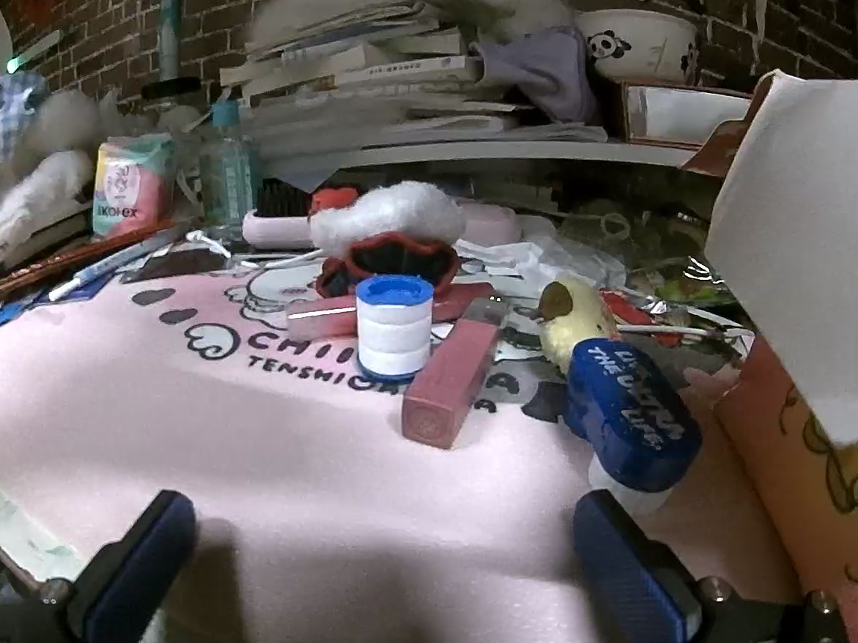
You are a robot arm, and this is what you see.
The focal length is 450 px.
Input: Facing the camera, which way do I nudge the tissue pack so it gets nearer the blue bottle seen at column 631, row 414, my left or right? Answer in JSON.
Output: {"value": "left"}
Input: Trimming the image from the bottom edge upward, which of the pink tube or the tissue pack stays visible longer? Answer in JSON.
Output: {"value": "the tissue pack"}
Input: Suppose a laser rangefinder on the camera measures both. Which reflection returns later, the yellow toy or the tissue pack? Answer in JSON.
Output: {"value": "the tissue pack"}
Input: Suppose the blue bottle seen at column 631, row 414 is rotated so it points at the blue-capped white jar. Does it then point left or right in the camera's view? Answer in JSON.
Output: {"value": "left"}
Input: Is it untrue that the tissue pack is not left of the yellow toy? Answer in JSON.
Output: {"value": "yes"}
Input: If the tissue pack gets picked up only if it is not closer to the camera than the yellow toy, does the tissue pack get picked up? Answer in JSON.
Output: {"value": "yes"}
